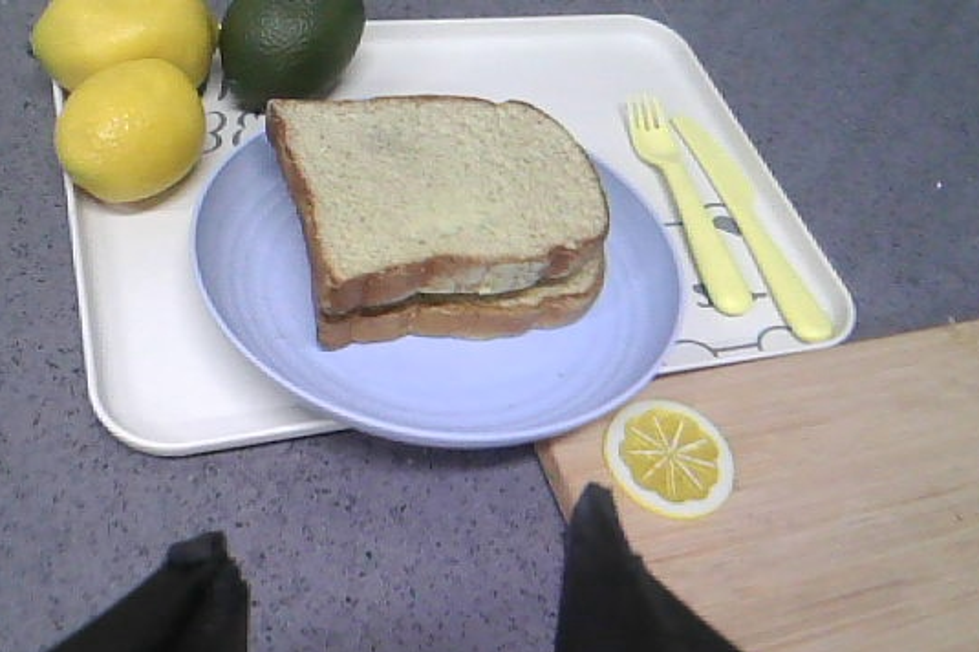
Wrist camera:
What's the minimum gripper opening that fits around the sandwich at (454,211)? about 13.8 cm
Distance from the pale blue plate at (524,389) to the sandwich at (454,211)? about 8.4 cm
